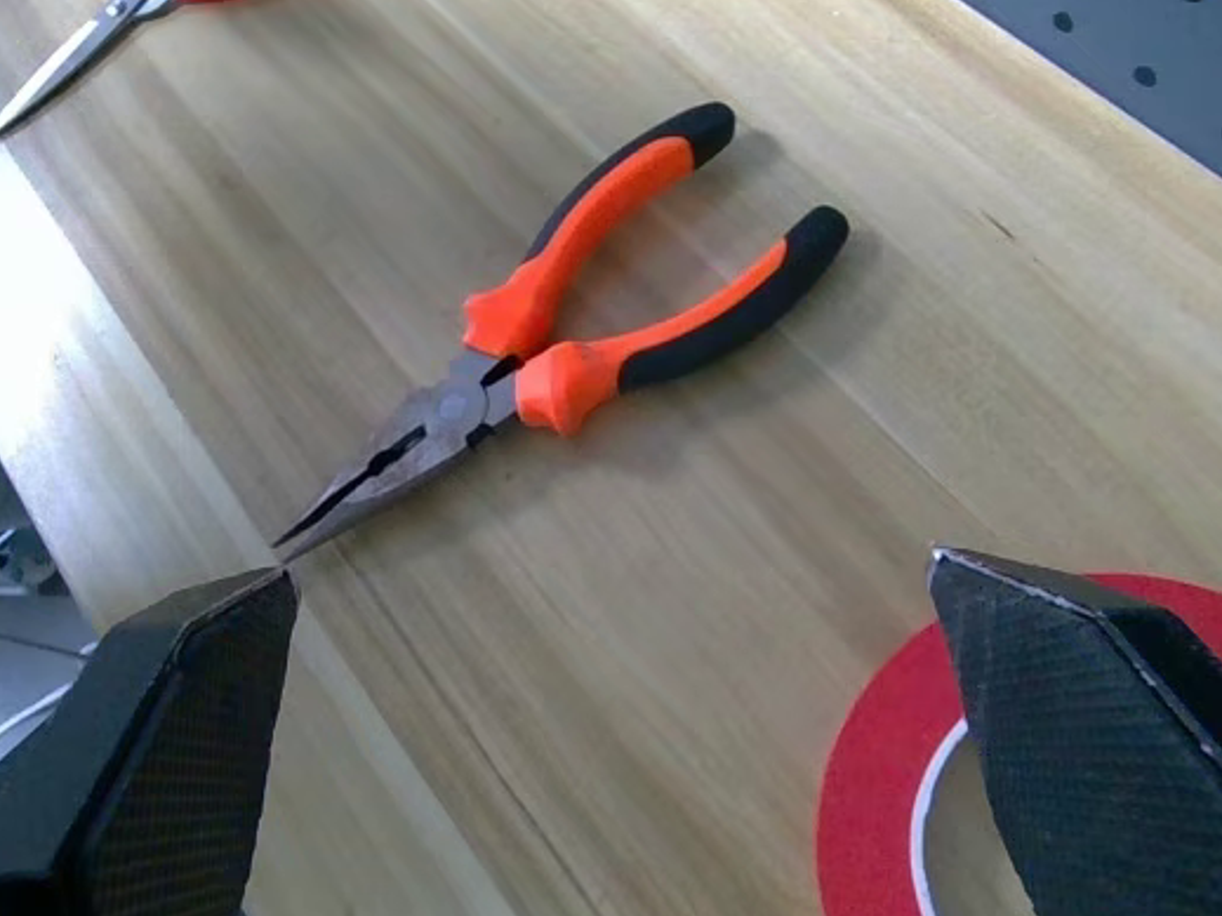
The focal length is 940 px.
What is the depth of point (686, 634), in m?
0.211
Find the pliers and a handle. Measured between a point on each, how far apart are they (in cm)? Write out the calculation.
Pliers: at (509, 375), depth ≈ 23.0 cm
Handle: at (568, 382), depth ≈ 22.3 cm
Offset across the image ≈ 1.4 cm
Depth offset = 23.0 - 22.3 = 0.7 cm
Total distance = sqrt(offset across the image^2 + depth offset^2) = sqrt(1.4^2 + 0.7^2) = 1.6 cm
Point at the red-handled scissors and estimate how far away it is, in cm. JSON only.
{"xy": [137, 5], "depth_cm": 31.0}
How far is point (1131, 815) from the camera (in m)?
0.070
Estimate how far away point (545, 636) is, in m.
0.218
